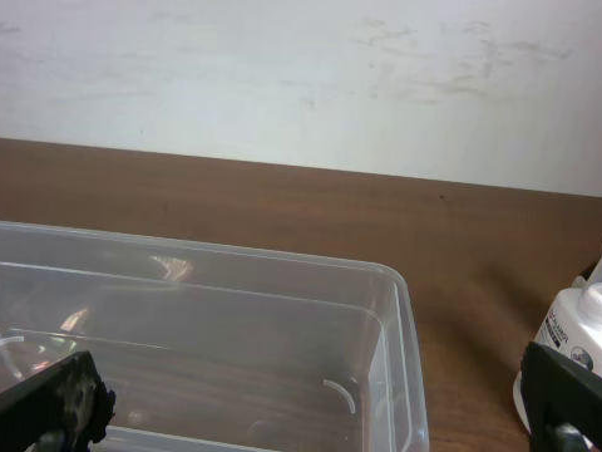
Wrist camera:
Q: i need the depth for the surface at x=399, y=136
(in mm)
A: About 598 mm from the camera.
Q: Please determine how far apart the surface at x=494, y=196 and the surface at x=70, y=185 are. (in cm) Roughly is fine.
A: ~59 cm
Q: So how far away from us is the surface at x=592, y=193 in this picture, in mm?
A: 600 mm from the camera.
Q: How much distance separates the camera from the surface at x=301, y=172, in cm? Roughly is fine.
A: I'd say 62 cm.
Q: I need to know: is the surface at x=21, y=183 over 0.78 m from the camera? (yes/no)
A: no
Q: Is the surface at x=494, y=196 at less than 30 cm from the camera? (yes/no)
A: no
